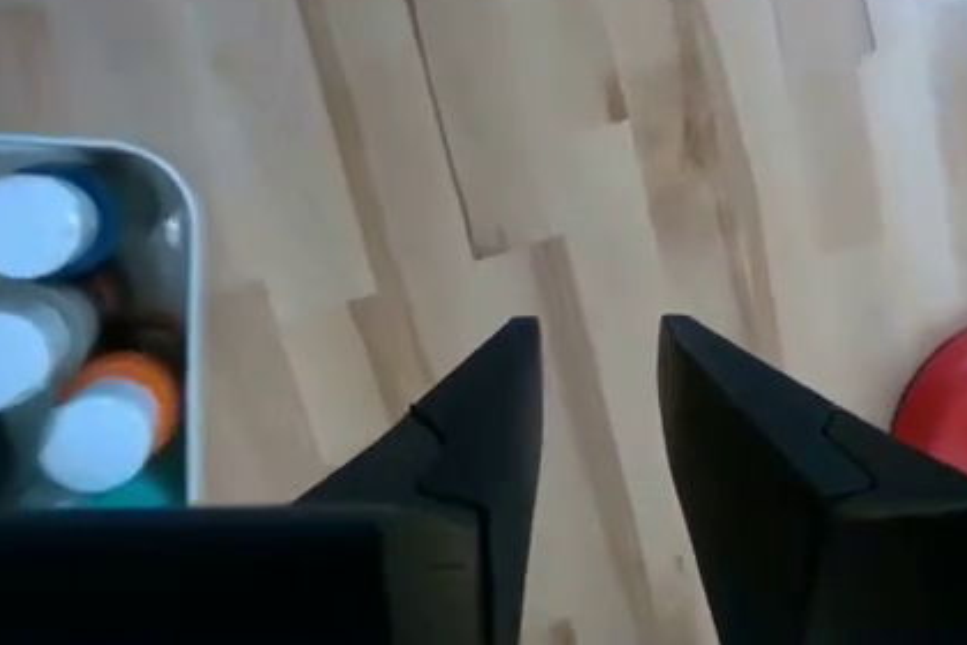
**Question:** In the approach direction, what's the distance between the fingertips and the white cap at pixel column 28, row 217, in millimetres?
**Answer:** 87 millimetres

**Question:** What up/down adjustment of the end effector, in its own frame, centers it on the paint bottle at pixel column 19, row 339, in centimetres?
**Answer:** down by 4.1 centimetres

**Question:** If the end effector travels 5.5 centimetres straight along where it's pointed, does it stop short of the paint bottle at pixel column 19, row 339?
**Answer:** yes

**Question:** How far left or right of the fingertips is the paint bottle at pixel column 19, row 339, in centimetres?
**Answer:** left by 14.9 centimetres

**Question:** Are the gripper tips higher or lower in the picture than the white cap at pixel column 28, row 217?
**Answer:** lower

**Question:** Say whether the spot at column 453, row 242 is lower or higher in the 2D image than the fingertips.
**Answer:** higher

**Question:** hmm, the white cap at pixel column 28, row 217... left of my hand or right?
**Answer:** left

